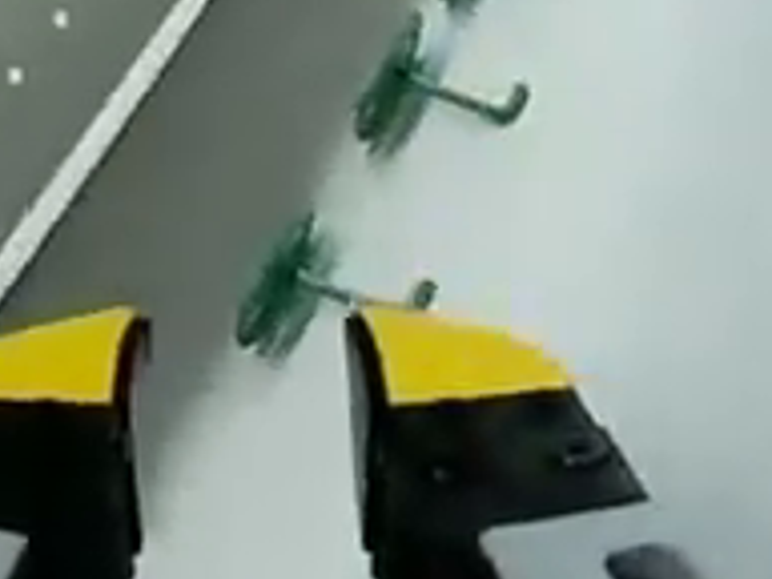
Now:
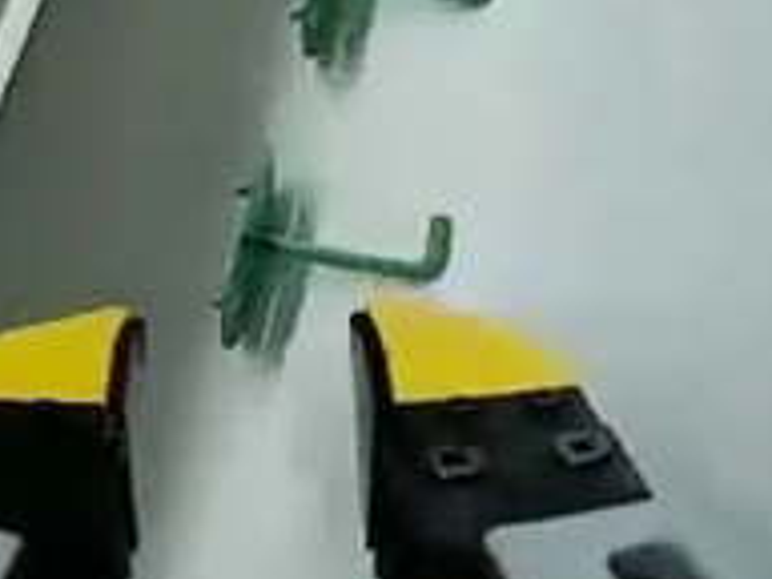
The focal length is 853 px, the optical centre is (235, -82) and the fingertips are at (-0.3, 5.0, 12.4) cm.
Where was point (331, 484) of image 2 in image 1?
[333, 489]
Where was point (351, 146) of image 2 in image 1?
[385, 220]
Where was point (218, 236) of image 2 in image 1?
[247, 265]
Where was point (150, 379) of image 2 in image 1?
[158, 382]
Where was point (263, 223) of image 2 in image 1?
[291, 258]
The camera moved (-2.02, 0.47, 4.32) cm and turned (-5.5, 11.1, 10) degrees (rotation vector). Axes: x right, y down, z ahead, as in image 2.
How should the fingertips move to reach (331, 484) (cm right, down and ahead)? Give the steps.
Same point in image 1: (333, 489)
Lens distortion: too large to triangulate
Depth by eye ≈ 14.0 cm
Right of the camera ≈ 1.9 cm
Down from the camera ≈ 11.1 cm
From the fingertips = (right, down, depth) - fingertips = (1.9, 11.1, 14.0) - (-0.3, 5.0, 12.4) = (2.2, 6.1, 1.6) cm
Between the fingers? no
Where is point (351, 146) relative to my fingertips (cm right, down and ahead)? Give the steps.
Same point in image 1: (385, 220)
Lens distortion: noticeable, but triangulation still works here
Without the rotation = (385, 220) rotated by (5.5, -11.1, -10) degrees = (258, 111)
Disparity in x = 258 - 351 = -93 px
Pixels from centre = 258 - 235 = 23 px
Depth = (focal length * move right - pixels from centre * move ahead) / disparity = (853 * (-2.02) - 23 * 4.32) / (-93) = (-1723.06 - 99.36) / (-93) = -1822.42 / (-93) = 19.6 cm
Right of the camera ≈ 2.8 cm
Down from the camera ≈ 5.4 cm
From the fingertips = (right, down, depth) - fingertips = (2.8, 5.4, 19.6) - (-0.3, 5.0, 12.4) = (3.1, 0.4, 7.2) cm
Between the fingers? no
